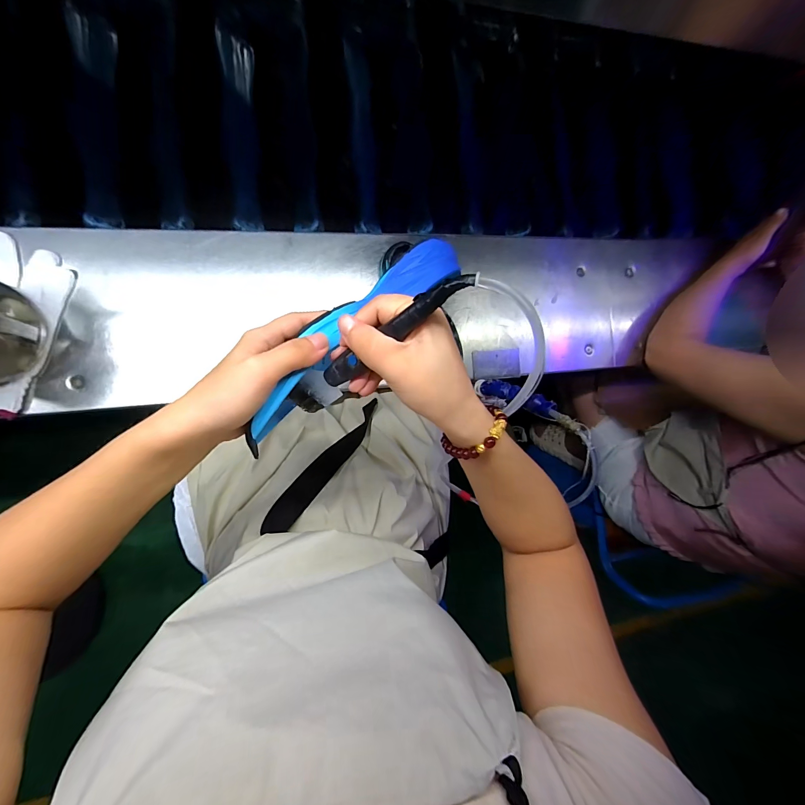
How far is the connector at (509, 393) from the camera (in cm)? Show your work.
Edges: (480, 384), (556, 409)
Real size ≈ 11.4 cm
Apparent size = √((556 - 480)² + (409 - 384)²) = 80 px
Focal length ≈ 340 px
Distance = focal length · real size / apparent size = 340 · 11.4 / 80 = 48.5 cm
